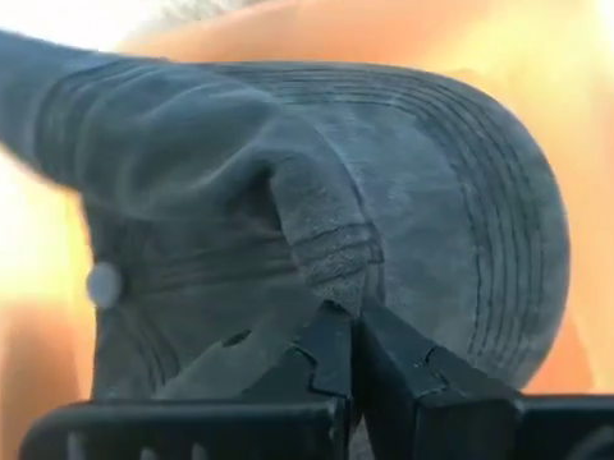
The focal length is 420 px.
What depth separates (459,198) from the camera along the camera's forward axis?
124 mm

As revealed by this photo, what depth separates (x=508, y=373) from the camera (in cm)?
12.8

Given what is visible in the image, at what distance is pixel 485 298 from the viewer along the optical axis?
123 millimetres

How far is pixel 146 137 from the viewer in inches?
4.39

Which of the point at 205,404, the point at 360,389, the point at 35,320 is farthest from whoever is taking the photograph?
the point at 35,320

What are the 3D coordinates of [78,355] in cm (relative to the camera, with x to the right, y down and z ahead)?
(-11.2, 6.2, 20.0)

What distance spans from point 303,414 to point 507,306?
10.9cm

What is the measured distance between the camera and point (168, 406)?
35mm

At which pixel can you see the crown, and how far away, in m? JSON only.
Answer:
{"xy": [322, 275], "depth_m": 0.097}

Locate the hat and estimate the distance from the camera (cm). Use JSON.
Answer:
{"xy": [430, 217], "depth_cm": 11.9}

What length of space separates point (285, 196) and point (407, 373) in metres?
0.05

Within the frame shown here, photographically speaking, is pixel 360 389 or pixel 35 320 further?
pixel 35 320

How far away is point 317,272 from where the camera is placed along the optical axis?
9.7cm

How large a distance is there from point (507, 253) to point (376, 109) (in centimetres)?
5.9

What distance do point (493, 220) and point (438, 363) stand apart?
72mm

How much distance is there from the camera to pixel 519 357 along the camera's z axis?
0.13 meters

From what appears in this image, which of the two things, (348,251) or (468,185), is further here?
(468,185)

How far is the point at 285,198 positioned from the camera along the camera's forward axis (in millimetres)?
100

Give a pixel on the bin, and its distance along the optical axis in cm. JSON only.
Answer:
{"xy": [9, 372], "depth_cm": 17.1}

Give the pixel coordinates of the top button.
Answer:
[104,285]

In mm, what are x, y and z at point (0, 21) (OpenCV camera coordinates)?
(-186, -127, 250)
